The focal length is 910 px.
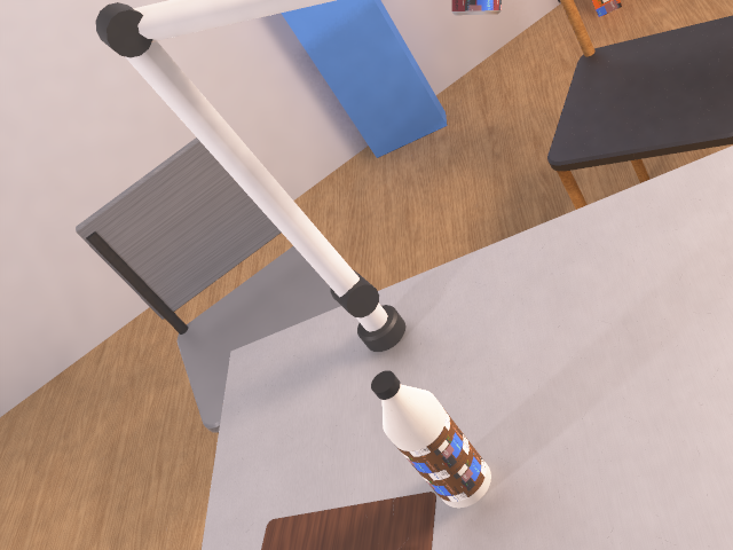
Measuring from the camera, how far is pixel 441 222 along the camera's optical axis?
9.429 feet

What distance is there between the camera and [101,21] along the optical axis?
40.30 inches

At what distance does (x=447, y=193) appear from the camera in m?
2.966

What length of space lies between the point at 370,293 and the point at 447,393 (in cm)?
18.1

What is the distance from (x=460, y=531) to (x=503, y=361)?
0.248 meters

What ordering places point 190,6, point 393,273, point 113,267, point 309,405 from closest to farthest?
1. point 190,6
2. point 309,405
3. point 113,267
4. point 393,273

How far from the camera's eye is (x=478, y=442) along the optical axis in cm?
115.3

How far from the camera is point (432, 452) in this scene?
102.7 cm

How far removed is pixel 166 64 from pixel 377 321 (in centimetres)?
48.7

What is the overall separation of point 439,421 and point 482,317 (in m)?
0.310

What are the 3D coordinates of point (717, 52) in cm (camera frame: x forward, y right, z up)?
(200.1, 76.9, 48.8)

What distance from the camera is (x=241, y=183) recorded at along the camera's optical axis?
1.164 m

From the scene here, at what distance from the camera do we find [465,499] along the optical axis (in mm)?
1086

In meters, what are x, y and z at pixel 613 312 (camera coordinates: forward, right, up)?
(1.186, 0.320, -0.048)

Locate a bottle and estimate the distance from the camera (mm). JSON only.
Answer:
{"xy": [432, 441], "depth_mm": 1019}

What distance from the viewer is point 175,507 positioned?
2.602m

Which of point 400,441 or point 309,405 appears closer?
point 400,441

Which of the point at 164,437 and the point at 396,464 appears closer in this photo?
the point at 396,464
